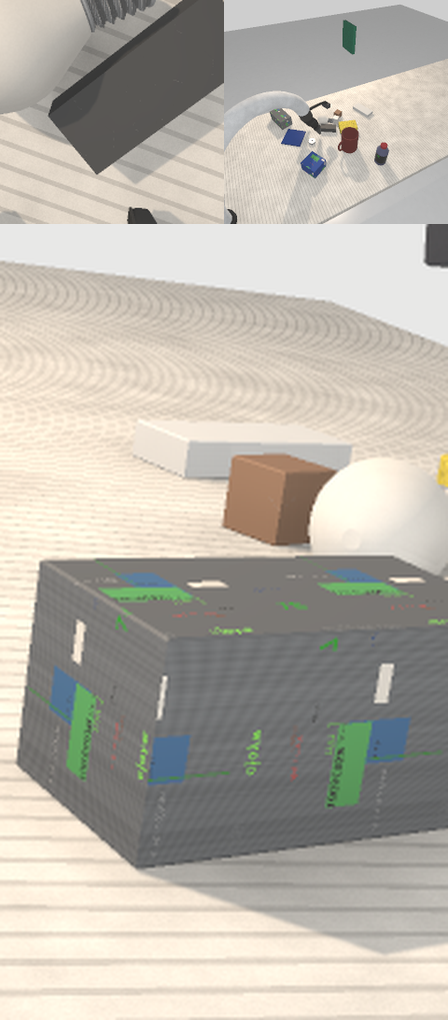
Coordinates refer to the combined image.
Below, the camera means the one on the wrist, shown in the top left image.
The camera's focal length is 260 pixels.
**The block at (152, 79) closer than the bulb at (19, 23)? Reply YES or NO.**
NO

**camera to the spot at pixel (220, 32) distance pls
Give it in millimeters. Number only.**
109

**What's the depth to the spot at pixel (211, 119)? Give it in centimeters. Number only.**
14.9

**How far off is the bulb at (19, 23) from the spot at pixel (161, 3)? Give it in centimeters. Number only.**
8.1

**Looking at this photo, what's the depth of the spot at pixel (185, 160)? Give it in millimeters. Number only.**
153

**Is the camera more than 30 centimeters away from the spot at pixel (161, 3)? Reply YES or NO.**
NO

